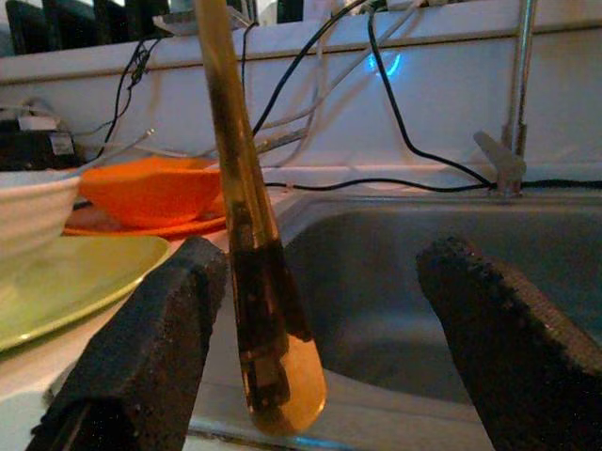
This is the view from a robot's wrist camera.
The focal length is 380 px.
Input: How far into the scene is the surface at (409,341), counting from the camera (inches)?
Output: 17.9 in
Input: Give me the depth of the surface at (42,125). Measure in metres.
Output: 0.594 m
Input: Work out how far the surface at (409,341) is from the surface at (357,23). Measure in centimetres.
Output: 40.8 cm
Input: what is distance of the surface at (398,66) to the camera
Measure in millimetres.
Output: 490 mm
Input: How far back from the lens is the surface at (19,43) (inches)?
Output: 26.0 in
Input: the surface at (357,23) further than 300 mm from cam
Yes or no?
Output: yes
